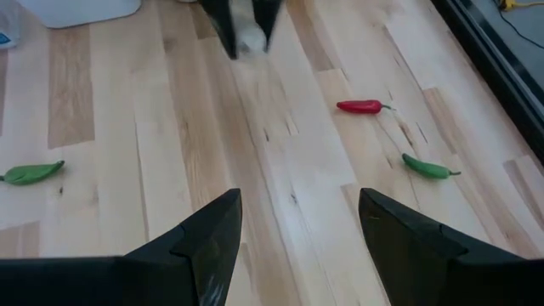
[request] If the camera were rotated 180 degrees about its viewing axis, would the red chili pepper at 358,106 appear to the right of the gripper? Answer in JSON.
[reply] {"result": "no"}
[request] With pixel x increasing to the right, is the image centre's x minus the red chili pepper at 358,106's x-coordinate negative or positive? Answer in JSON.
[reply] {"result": "negative"}
